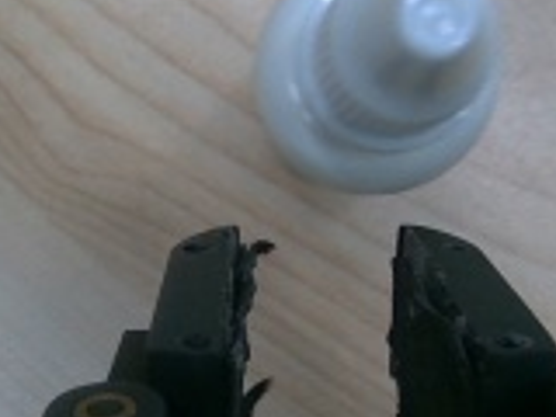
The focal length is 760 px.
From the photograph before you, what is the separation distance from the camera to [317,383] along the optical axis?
146mm

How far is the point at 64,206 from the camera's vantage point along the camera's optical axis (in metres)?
0.144

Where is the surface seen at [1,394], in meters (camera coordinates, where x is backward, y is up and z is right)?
(-0.147, -0.037, -0.055)

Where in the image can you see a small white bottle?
[377,71]

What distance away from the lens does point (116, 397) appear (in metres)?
0.073

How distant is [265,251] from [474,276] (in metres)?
0.061

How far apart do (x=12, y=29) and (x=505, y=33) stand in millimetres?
91

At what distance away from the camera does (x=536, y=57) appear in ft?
0.465

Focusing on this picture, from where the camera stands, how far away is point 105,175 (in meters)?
0.144

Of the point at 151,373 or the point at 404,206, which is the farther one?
the point at 404,206

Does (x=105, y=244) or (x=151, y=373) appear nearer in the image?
(x=151, y=373)

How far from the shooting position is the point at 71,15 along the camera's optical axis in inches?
5.58

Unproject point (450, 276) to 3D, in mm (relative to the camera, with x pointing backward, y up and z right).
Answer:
(-89, -8, 20)

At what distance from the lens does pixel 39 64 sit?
0.467ft

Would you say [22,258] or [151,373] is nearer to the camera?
[151,373]

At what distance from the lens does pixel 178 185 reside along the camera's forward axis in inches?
5.66

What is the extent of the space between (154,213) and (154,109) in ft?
0.064
